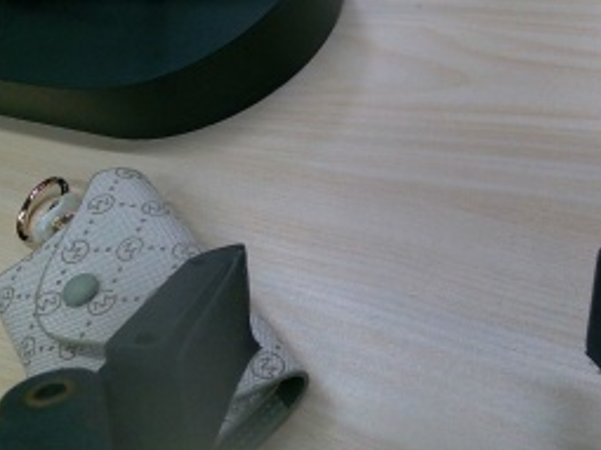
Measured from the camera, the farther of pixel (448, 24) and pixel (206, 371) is pixel (448, 24).
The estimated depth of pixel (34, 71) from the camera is 29cm.
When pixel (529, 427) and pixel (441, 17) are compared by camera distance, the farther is pixel (441, 17).
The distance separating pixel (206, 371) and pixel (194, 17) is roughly 23cm.
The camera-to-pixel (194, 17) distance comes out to 26cm.
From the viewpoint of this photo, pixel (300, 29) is 21cm away.
